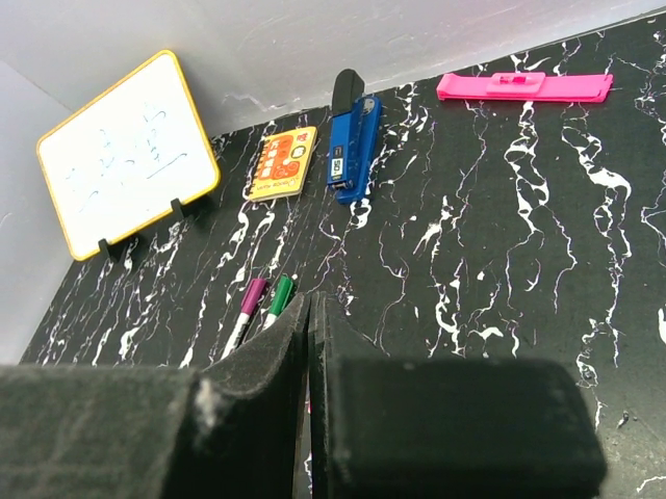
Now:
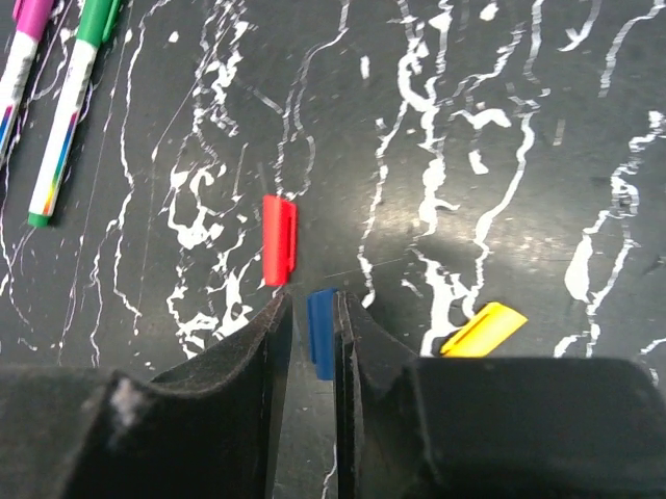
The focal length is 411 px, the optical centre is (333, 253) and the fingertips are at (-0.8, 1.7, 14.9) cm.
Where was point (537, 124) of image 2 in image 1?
[519, 333]
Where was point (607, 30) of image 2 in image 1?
[549, 277]
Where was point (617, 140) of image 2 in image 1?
[573, 338]
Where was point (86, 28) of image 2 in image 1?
[274, 307]
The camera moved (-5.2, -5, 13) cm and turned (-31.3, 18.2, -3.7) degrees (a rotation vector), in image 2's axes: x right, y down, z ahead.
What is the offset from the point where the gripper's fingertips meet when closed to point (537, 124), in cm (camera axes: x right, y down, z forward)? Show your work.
In image 1: (519, 333)
Lens distortion: small
Corrected for the turn = (519, 333) rotated by (31.3, -18.2, 3.7) degrees = (381, 110)
Shift in x = 381 − 537 = -156 px
Pixels from centre = 381 − 333 = 48 px
Depth = (focal length × move right − pixels from centre × move ahead) / shift = (411 × (-5.2) − 48 × 13) / (-156) = (-2137.2 − 624) / (-156) = -2761.2 / (-156) = 17.7 cm
Right of the camera = (x − centre x) × depth / focal length = (537 − 333) × 17.7 / 411 = 8.8 cm
Down from the camera = (y − centre y) × depth / focal length = (124 − 253) × 17.7 / 411 = -5.6 cm
From the fingertips = (right, down, depth) − fingertips = (8.8, -5.6, 17.7) − (-0.8, 1.7, 14.9) = (9.6, -7.3, 2.8) cm
Would the fingertips close on that exact spot? no
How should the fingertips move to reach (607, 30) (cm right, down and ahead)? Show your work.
In image 1: (549, 277)
Lens distortion: small
Corrected for the turn = (549, 277) rotated by (31.3, -18.2, 3.7) degrees = (420, 55)
Shift in x = 420 − 607 = -187 px
Pixels from centre = 420 − 333 = 87 px
Depth = (focal length × move right − pixels from centre × move ahead) / shift = (411 × (-5.2) − 87 × 13) / (-187) = (-2137.2 − 1131) / (-187) = -3268.2 / (-187) = 17.5 cm
Right of the camera ≈ 11.8 cm
Down from the camera ≈ -9.6 cm
From the fingertips = (right, down, depth) − fingertips = (11.8, -9.6, 17.5) − (-0.8, 1.7, 14.9) = (12.6, -11.3, 2.6) cm
Would the fingertips close on that exact spot? no
